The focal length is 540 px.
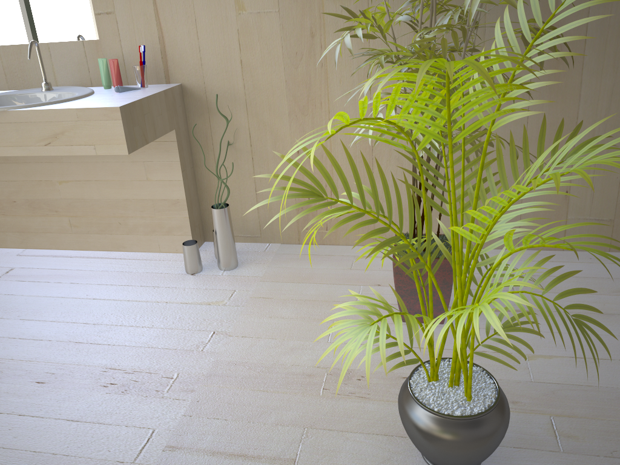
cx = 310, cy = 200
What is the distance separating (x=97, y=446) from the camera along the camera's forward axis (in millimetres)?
1437

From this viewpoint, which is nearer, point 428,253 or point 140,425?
point 428,253

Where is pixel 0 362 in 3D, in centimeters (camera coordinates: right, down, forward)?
(-105, 55, 182)

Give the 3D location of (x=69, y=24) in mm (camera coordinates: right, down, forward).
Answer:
(-1074, -784, 2391)

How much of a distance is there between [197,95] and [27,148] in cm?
72

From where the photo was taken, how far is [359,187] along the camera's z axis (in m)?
1.08

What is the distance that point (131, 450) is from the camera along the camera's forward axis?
1.42 m

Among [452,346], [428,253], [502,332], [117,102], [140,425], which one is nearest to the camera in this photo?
[502,332]

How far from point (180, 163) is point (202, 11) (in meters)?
0.66

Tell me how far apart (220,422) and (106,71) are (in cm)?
159

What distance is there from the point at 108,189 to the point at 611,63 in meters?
2.18

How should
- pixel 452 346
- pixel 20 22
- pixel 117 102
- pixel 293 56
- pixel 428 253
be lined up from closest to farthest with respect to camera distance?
pixel 428 253
pixel 452 346
pixel 117 102
pixel 293 56
pixel 20 22

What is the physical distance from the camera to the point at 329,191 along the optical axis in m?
2.43

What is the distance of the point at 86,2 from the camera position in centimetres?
234

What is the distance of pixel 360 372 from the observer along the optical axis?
1.65m

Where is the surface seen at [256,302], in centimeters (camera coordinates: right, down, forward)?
(-21, 40, 208)

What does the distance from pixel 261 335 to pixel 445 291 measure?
0.65m

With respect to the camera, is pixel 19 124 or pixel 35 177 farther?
pixel 35 177

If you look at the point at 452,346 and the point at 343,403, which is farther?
the point at 452,346

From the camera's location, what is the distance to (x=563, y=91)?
82.1 inches

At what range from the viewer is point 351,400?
154cm

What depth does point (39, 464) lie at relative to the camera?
1393 mm

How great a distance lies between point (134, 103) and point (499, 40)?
1396mm
